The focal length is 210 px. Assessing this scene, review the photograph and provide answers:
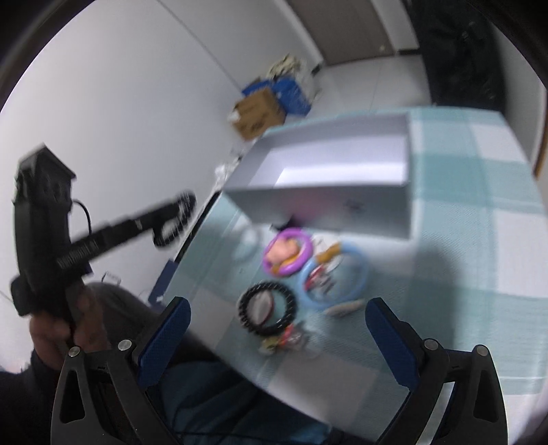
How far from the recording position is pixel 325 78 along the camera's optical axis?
1.606m

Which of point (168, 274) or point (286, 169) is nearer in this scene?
point (286, 169)

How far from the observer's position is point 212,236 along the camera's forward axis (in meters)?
0.292

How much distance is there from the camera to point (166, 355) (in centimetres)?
7.2

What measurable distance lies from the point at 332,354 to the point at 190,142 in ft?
3.851

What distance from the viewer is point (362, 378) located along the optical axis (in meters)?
0.112

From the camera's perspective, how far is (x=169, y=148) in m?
0.915

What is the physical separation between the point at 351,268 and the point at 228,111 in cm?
131.4

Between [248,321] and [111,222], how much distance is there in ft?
3.141

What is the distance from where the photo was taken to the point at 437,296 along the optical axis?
114 mm

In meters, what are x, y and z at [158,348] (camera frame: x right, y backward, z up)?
(-0.049, -0.067, -0.045)

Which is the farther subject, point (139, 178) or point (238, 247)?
point (139, 178)

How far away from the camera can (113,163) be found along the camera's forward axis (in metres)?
0.708

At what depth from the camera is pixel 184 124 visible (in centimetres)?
94.0

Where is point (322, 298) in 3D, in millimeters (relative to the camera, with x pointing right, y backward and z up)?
(36, -164, -49)

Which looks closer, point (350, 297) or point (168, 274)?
point (350, 297)

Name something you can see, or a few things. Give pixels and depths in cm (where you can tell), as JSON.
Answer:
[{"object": "grey box", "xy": [325, 205], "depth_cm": 16.0}, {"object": "purple ring", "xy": [288, 253]}, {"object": "light blue ring", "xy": [334, 277]}]

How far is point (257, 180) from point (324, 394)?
0.239m
